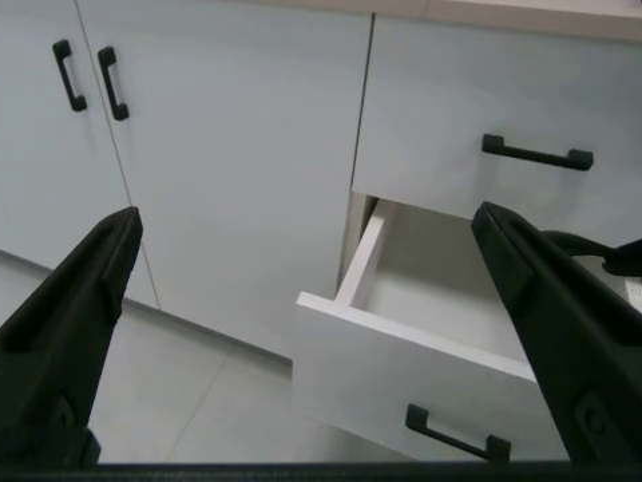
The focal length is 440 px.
1. Now find how far point x=187, y=54 is from point x=258, y=358. In centimeters, please. Format: JSON
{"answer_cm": 61.1}
2. Which is the more distant of point x=234, y=141 and point x=559, y=109? Format: JSON
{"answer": "point x=234, y=141"}
3. Estimate how far from the lens point x=187, y=54 is. In centimeters, please. Format: JSON
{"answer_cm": 51.3}
4. Give the depth of point x=633, y=386 relative to the camera. In centimeters, please. Format: JSON
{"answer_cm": 7.7}
5. whats closer to the camera point x=258, y=358 or point x=579, y=192
Format: JSON
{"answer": "point x=579, y=192"}
6. Estimate the camera's range to point x=551, y=189. In centimeters, please. Format: JSON
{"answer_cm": 48.9}
